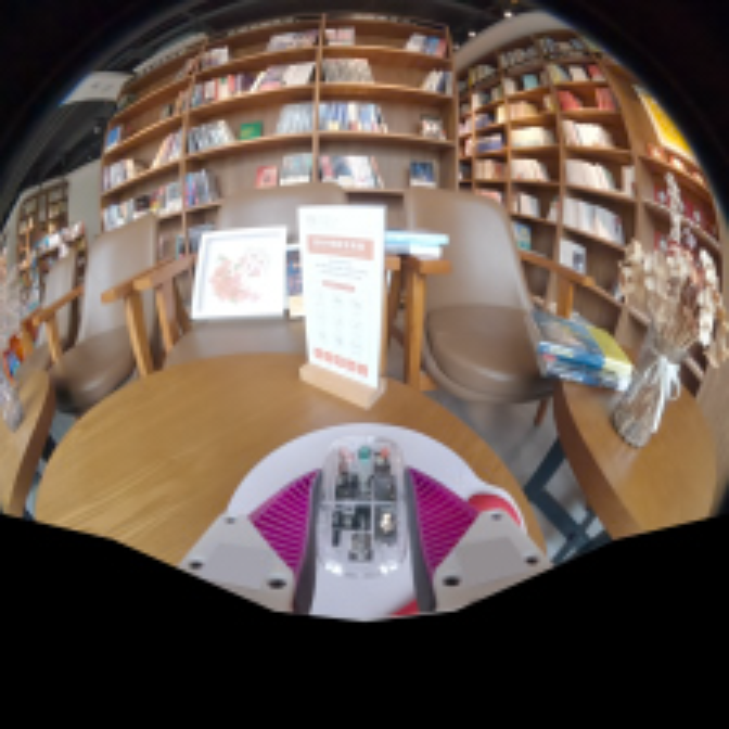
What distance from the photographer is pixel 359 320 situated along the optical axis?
0.299m

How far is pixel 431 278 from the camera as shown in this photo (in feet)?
2.954

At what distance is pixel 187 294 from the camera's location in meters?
1.928

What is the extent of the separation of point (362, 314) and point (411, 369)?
18.36 inches

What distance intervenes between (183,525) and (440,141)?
6.680ft

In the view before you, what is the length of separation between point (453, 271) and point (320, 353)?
0.726 m

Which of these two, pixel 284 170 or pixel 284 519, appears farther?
pixel 284 170

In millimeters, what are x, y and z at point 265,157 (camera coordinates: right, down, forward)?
(-693, -1429, 1497)

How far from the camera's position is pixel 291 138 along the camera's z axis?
1273 millimetres

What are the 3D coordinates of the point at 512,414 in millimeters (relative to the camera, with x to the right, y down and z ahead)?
(676, 235, 1167)

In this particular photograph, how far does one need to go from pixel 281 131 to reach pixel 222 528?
1908mm

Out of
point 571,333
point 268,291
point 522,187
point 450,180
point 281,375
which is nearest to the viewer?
point 281,375

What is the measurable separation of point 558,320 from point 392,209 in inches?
66.92

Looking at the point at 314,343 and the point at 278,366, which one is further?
the point at 278,366

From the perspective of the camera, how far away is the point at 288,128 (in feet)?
3.987

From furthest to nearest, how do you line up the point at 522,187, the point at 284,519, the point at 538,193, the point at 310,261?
the point at 522,187, the point at 538,193, the point at 310,261, the point at 284,519

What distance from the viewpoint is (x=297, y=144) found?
4.683 ft

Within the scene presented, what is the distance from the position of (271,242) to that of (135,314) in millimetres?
469

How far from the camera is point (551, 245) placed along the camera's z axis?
2.113 meters

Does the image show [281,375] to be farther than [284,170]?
No

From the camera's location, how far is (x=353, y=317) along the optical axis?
0.989 feet

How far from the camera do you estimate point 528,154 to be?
177.1 cm

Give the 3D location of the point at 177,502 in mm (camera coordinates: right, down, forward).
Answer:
(-177, 132, 200)
